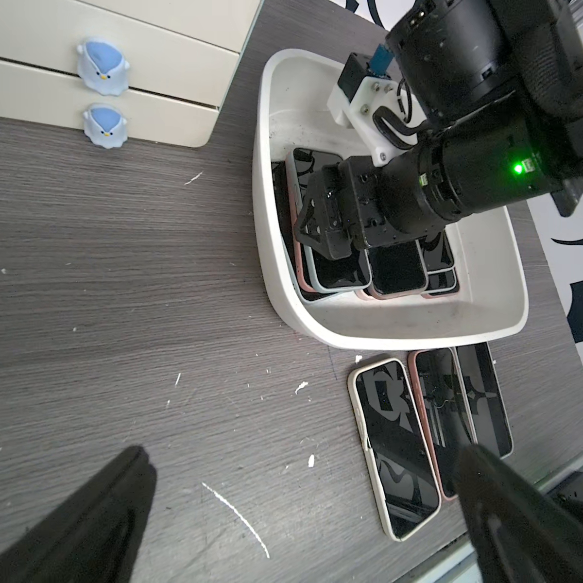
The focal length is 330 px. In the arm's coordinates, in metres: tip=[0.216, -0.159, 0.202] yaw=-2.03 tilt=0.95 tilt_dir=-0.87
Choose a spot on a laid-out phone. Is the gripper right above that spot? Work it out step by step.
Laid-out phone: pixel (398, 458)
Going straight down, the gripper lands at: (177, 437)
Gap right in the picture ≈ 0.216 m
Gap up in the picture ≈ -0.024 m
Picture right, in the arm's axes = (cos(yaw), sin(yaw)) = (cos(-2.03), sin(-2.03)) = (-0.443, -0.896)
Picture up, in the arm's axes = (-sin(yaw), cos(yaw)) = (0.896, -0.443)
Move = gap right × picture right + gap up × picture up = 0.216 × (-0.443, -0.896) + (-0.024) × (0.896, -0.443) = (-0.117, -0.183) m
Goal = tip + move = (0.216, -0.159) + (-0.117, -0.183) = (0.099, -0.342) m
Distance to move = √((-0.117)² + (-0.183)²) = 0.217 m
Lined up (within 0.02 m)? 0.217 ≥ 0.02, so no
